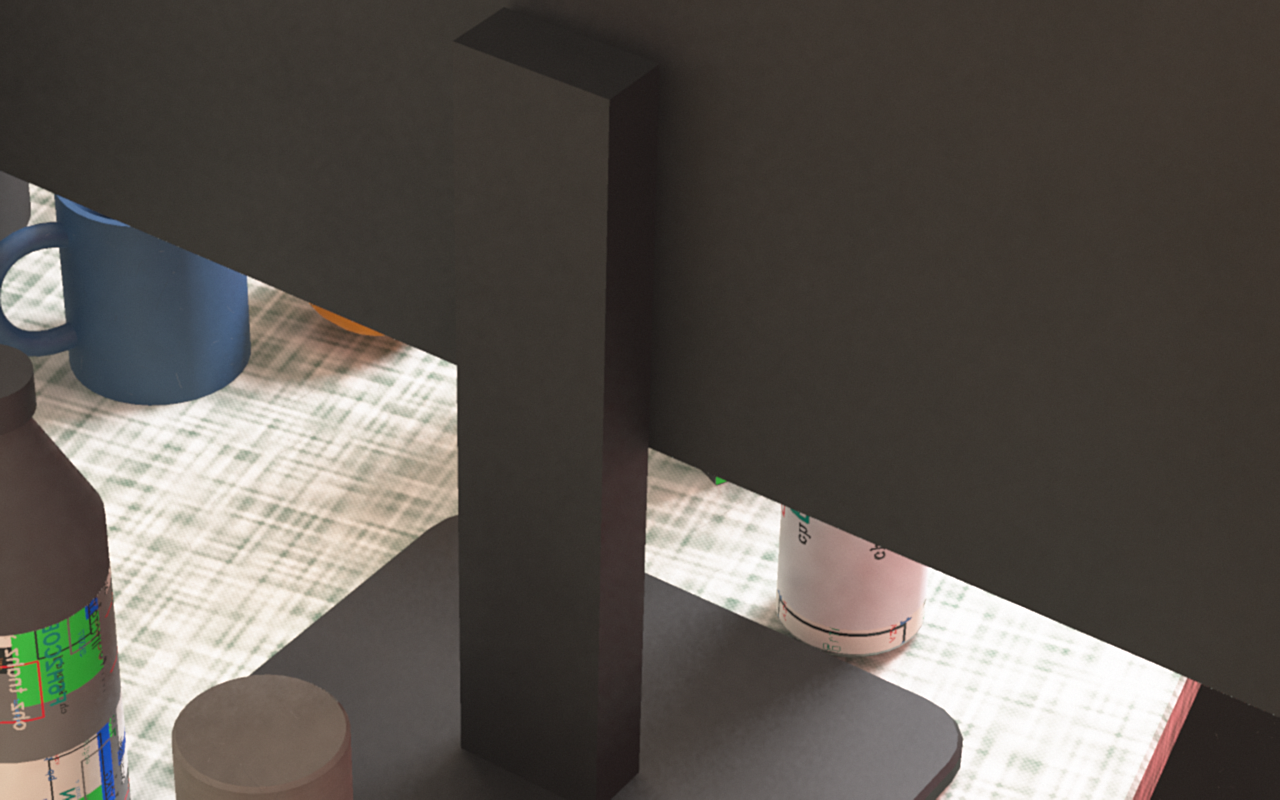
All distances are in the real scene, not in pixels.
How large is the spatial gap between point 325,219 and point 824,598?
0.225 meters

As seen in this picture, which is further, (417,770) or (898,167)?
(417,770)

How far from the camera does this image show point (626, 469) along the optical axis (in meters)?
1.051

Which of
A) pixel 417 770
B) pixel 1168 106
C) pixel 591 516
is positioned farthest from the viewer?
pixel 417 770

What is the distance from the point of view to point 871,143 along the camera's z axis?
94.9cm

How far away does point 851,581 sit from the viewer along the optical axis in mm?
1177

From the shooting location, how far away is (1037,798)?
3.755 ft

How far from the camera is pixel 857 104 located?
3.100 ft

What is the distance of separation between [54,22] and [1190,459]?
41.6 centimetres

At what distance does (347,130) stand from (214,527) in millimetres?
234

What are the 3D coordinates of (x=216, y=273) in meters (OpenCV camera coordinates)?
(-0.160, -0.048, 1.293)

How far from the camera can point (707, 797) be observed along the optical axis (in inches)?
44.36

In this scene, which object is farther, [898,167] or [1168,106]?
[898,167]

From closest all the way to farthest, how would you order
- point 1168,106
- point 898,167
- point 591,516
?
point 1168,106 → point 898,167 → point 591,516

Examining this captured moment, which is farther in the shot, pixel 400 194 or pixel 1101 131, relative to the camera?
pixel 400 194

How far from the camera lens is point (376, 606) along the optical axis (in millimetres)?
1203

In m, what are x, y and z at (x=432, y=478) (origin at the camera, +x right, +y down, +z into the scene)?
(-0.077, 0.029, 1.281)

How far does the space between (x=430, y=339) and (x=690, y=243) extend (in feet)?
0.401

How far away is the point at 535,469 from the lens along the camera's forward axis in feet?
3.460

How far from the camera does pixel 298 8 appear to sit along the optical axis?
1.056m

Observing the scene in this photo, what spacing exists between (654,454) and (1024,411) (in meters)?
0.348

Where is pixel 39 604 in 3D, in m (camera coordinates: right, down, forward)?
(-0.180, 0.061, 1.028)

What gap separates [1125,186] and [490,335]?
0.221 meters
